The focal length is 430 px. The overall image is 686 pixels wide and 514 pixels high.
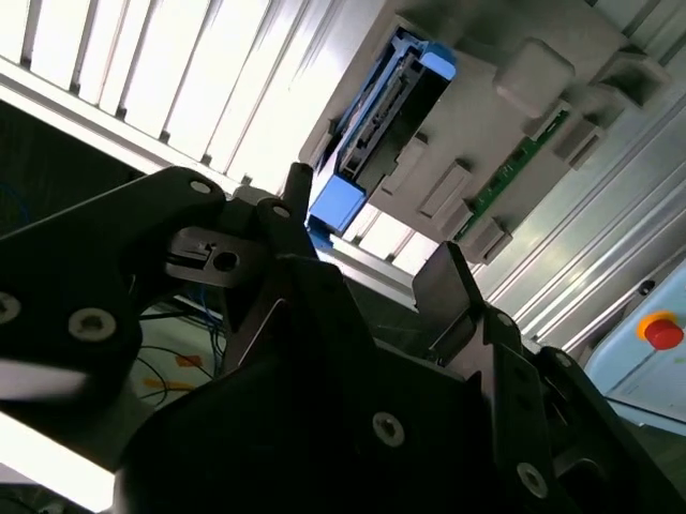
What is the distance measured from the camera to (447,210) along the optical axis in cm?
38.6

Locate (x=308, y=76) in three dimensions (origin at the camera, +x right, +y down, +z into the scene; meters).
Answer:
(-0.027, -0.145, 0.343)

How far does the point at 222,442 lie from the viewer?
6.1 cm

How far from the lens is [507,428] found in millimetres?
77

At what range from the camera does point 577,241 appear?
1.348 feet

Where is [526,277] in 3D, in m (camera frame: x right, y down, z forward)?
(0.190, 0.024, 0.435)

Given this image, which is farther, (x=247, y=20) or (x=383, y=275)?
(x=383, y=275)

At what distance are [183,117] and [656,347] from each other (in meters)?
0.48

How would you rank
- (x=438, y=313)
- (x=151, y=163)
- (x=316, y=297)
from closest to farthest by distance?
(x=316, y=297) < (x=438, y=313) < (x=151, y=163)

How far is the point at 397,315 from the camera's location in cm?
149.0

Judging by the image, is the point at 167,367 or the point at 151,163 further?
the point at 167,367

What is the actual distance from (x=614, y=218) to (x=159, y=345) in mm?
1406

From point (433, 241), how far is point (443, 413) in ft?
1.13

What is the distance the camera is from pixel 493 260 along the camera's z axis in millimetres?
426

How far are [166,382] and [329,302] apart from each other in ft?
5.40

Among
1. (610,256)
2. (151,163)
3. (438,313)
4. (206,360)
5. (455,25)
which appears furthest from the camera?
(206,360)

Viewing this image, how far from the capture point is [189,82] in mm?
349

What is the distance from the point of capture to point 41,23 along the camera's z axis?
0.33 meters

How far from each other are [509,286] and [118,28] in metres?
0.42

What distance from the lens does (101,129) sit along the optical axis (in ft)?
1.23

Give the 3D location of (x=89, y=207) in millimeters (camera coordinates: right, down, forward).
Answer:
(-50, -9, 83)

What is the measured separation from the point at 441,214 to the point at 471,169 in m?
0.05
